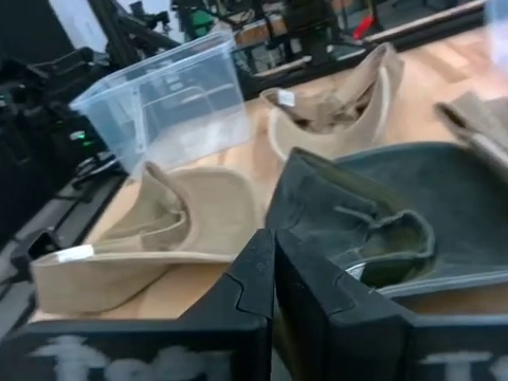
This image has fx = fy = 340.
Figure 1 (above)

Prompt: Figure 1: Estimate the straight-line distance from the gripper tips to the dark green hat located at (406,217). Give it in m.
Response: 0.204

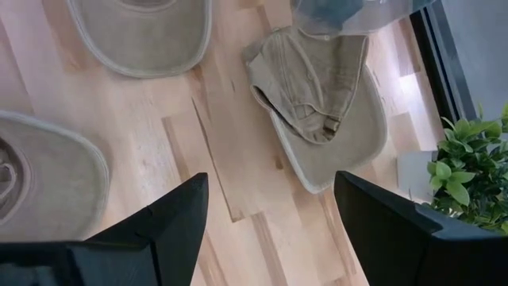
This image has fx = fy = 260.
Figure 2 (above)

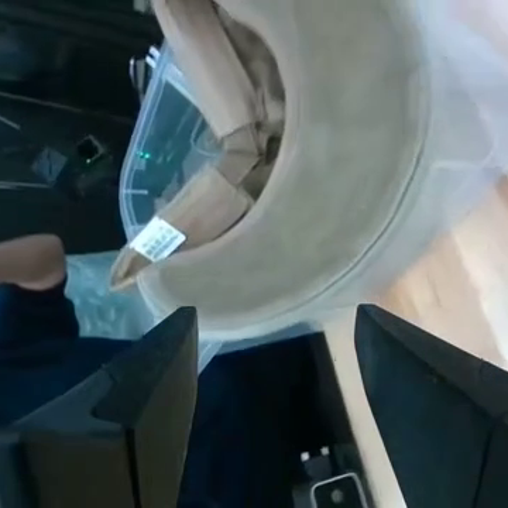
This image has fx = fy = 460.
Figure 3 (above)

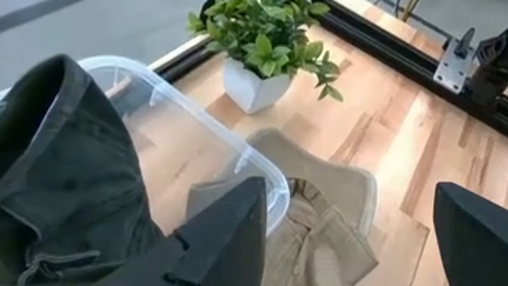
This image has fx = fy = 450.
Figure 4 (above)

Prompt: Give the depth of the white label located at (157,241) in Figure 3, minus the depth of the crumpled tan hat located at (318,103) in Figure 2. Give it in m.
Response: -0.107

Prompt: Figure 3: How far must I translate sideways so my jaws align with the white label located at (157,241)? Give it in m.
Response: left: 0.057

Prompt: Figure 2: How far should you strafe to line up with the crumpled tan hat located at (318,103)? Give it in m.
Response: right: 0.081

